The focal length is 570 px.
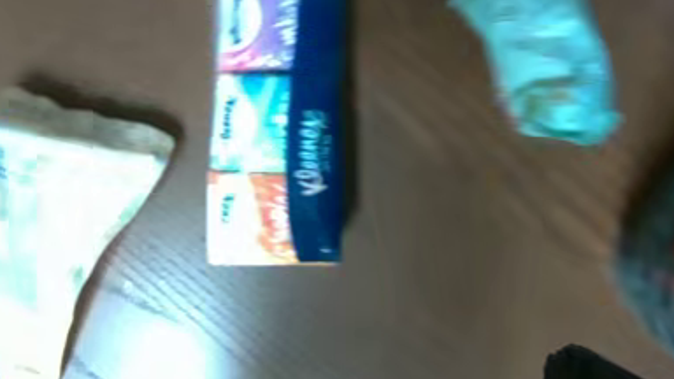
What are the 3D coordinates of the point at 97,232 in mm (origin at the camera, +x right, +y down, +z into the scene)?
(-144, 26, 328)

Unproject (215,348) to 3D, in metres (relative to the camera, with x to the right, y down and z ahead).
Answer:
(-0.081, 0.105, 0.372)

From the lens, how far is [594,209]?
38.4 cm

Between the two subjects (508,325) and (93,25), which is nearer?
(93,25)

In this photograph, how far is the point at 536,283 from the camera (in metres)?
0.385

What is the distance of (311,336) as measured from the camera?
1.236 feet

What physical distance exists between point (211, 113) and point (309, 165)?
3.54 inches

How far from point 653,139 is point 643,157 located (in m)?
0.013

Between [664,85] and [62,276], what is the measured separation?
1.286 ft

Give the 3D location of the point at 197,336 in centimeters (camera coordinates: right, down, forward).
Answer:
(-9.3, 9.7, 37.0)

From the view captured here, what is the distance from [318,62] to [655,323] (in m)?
0.260

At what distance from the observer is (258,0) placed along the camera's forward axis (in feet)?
0.976

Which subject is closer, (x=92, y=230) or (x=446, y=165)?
(x=92, y=230)

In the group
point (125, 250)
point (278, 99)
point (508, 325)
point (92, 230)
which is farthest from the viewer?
point (508, 325)

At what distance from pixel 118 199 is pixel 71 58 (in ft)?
0.333

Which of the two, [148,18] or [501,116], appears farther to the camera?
[501,116]

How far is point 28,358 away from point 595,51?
0.390 metres

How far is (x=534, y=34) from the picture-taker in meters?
0.332

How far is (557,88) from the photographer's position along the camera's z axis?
0.331m

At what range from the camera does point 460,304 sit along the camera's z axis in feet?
1.255

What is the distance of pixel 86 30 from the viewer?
1.135 ft

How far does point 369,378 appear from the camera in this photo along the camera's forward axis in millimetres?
382

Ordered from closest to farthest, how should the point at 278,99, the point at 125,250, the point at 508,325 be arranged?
the point at 278,99 < the point at 125,250 < the point at 508,325
